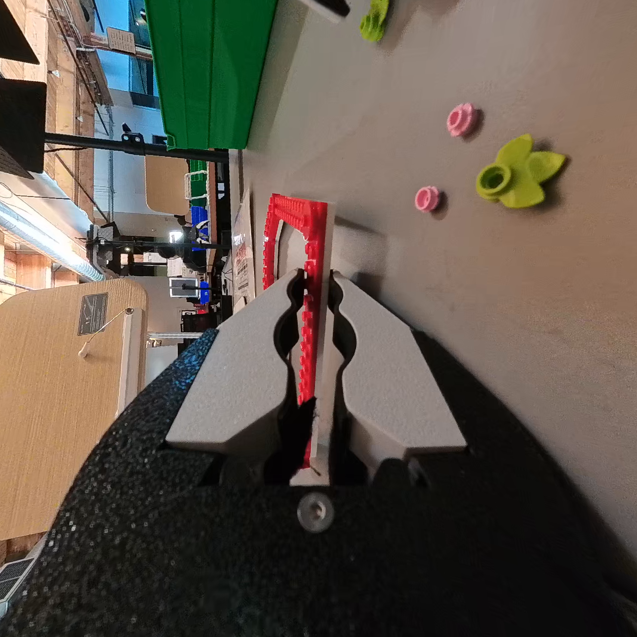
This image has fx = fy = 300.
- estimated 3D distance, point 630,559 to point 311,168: 7.9 in.
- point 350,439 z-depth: 2.9 in.
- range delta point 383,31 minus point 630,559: 2.2 in.
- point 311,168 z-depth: 7.4 in.
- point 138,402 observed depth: 2.8 in.
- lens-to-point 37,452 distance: 15.6 in.
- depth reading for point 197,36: 9.9 in.
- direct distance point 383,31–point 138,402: 6.0 in.
